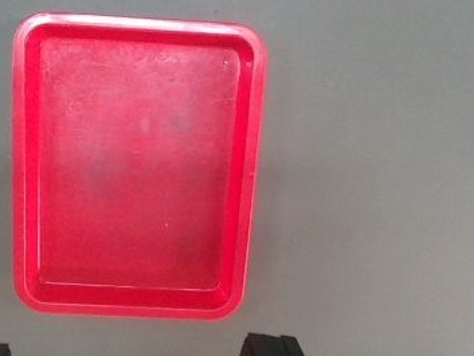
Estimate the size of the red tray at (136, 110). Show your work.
Physical size ≈ 32.8 cm
Edges: (127, 315), (141, 19)
Size in the image = √((141 - 127)² + (315 - 19)²) = 296 px
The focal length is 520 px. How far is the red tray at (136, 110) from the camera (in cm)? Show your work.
Distance from the camera = focal length × physical size / size in the image = 520 × 32.8 / 296 = 57.6 cm
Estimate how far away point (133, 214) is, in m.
0.603
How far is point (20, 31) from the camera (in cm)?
53.1
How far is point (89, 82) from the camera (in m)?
0.571
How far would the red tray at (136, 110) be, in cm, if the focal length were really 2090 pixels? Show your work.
Distance from the camera = focal length × physical size / size in the image = 2090 × 32.8 / 296 = 231.6 cm
